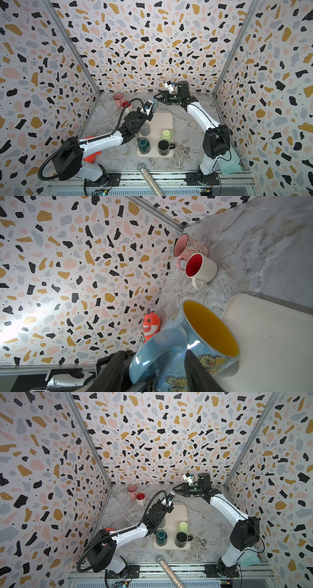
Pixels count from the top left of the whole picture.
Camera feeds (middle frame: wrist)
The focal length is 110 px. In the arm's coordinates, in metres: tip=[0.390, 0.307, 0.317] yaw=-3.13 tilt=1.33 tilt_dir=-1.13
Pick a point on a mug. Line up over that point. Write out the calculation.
Mug: pixel (211, 362)
Going straight down, the gripper lands at: (160, 356)
Gap right in the picture ≈ 0.010 m
Gap up in the picture ≈ -0.001 m
Picture right, in the arm's axes = (cos(yaw), sin(yaw)) = (cos(-3.13), sin(-3.13)) = (-1.000, -0.012)
Picture up, in the arm's axes = (-sin(yaw), cos(yaw)) = (0.012, -1.000)
Move = gap right × picture right + gap up × picture up = 0.010 × (-1.000, -0.012) + (-0.001) × (0.012, -1.000) = (-0.010, 0.001) m
Target = tip + move = (0.390, 0.307) + (-0.010, 0.001) = (0.380, 0.308) m
Length of the move = √((-0.010)² + 0.001²) = 0.010 m
Lined up already (within 0.02 m)? 0.010 < 0.02, so yes
